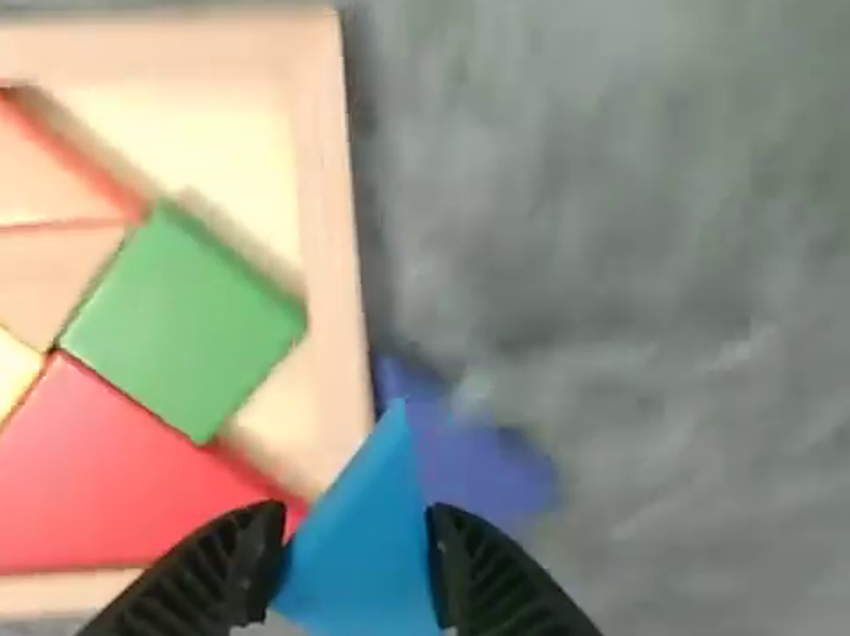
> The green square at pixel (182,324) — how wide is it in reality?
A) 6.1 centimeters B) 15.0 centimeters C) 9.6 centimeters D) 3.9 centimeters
D) 3.9 centimeters
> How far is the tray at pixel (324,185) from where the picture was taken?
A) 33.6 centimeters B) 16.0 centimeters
B) 16.0 centimeters
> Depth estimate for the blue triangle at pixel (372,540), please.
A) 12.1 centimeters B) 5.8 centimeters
A) 12.1 centimeters
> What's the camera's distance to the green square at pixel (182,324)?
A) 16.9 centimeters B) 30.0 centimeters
A) 16.9 centimeters
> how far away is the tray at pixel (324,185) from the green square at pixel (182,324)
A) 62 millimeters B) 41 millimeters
B) 41 millimeters
